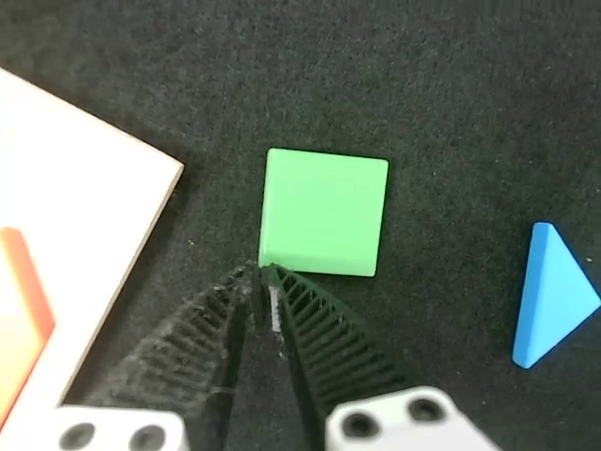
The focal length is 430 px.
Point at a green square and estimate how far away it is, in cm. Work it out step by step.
Location: (326, 212)
Edge pixels: (262, 207), (381, 219)
Size in pixels = sqrt((381 - 262)^2 + (219 - 207)^2) = 120 px
True size: about 3.6 cm
Depth = focal length * true size / size in pixels = 430 * 3.6 / 120 = 12.9 cm
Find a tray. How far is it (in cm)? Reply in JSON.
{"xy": [85, 197], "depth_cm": 12.6}
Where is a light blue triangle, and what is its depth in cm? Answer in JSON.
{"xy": [549, 292], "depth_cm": 13.8}
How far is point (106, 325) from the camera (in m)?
0.133
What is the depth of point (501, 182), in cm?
14.1
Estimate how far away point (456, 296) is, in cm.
14.4
